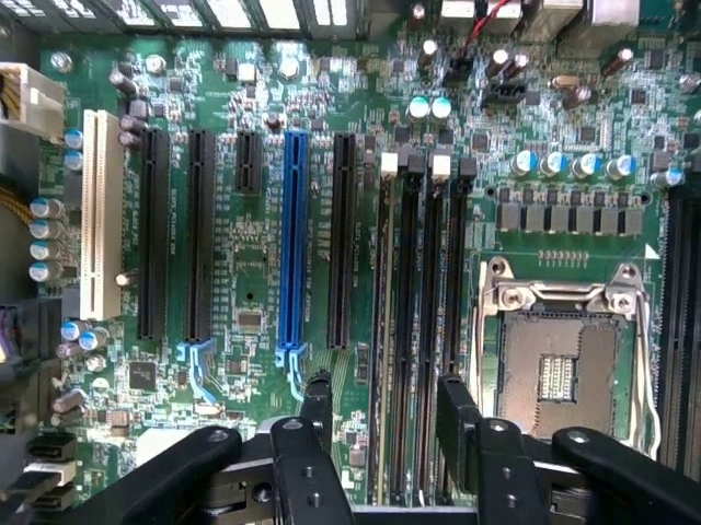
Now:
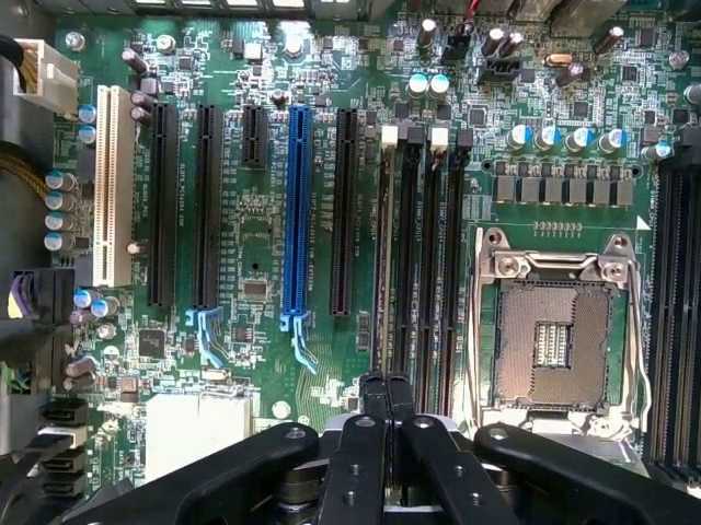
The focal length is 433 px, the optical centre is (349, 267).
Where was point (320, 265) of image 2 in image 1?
[317, 295]
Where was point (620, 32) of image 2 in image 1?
[629, 54]
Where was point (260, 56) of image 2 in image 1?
[254, 77]
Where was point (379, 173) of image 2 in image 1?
[378, 201]
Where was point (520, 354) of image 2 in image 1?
[524, 388]
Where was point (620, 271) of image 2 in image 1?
[628, 303]
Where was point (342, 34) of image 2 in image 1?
[339, 55]
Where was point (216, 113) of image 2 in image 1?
[208, 138]
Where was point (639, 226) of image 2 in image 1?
[647, 255]
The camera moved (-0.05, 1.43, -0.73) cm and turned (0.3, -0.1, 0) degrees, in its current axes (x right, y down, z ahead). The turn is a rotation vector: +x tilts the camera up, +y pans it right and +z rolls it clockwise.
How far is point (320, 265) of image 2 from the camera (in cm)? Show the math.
In image 1: (317, 295)
Lens distortion: small
With the camera's turn undone = (317, 295) rotated by (-0.3, 0.1, 0) degrees = (318, 297)
Shift in y = 297 − 265 = 32 px
Pixels from centre = 297 − 267 = 30 px
Depth = (focal length × move down − pixels from centre × move ahead) / shift = (433 × 1.43 − 30 × (-0.73)) / 32 = (619.19 − (-21.9)) / 32 = 641.09 / 32 = 20.0 cm
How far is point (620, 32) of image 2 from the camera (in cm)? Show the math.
In image 1: (629, 54)
Lens distortion: small
With the camera's turn undone = (629, 54) rotated by (-0.3, 0.1, 0) degrees = (629, 57)
Shift in y = 57 − 32 = 25 px
Pixels from centre = 57 − 267 = -210 px
Depth = (focal length × move down − pixels from centre × move ahead) / shift = (433 × 1.43 − (-210) × (-0.73)) / 25 = (619.19 − 153.3) / 25 = 465.89 / 25 = 18.6 cm
